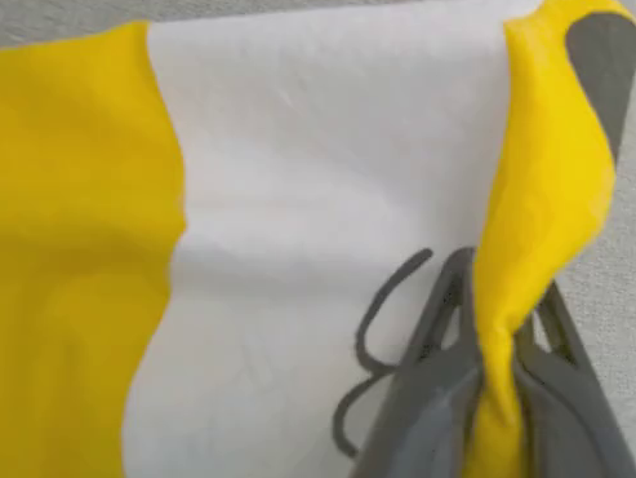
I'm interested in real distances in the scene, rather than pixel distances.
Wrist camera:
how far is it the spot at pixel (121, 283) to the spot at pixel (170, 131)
I'd say 3 cm.
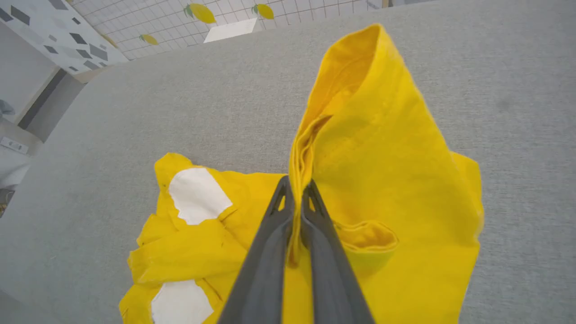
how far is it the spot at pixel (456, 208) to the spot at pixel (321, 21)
I'd say 33 cm.
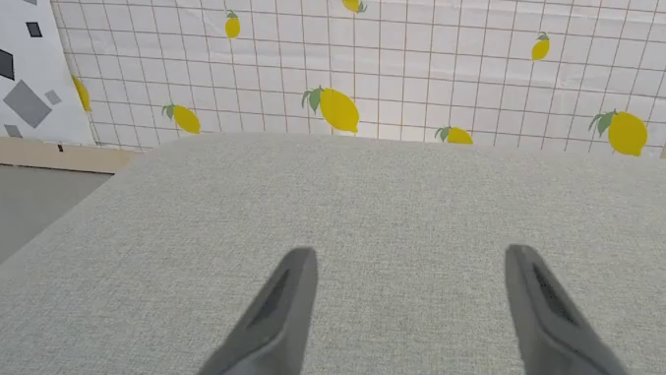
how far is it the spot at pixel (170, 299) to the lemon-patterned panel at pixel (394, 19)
I'd say 75 cm.
